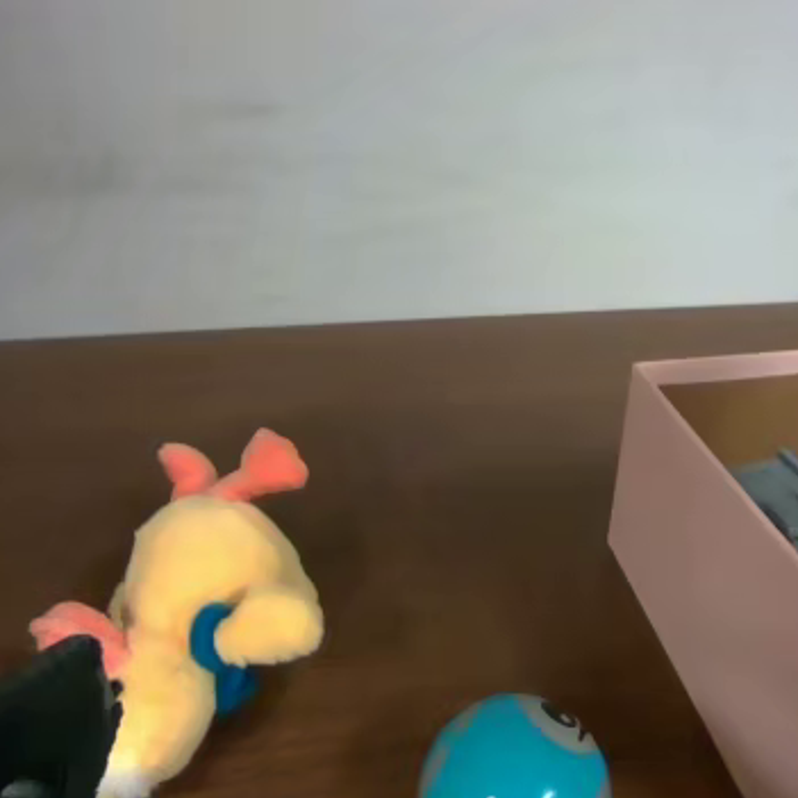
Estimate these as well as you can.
The lateral offset of the blue ball from the gripper fingertips is 0.013 m right.
The distance separating the yellow plush duck from the fingertips is 0.199 m.
Looking down the gripper's axis, the fingertips are behind the blue ball by 0.072 m.
In the gripper frame, the vertical correction needed to align with the blue ball is 0.108 m down.
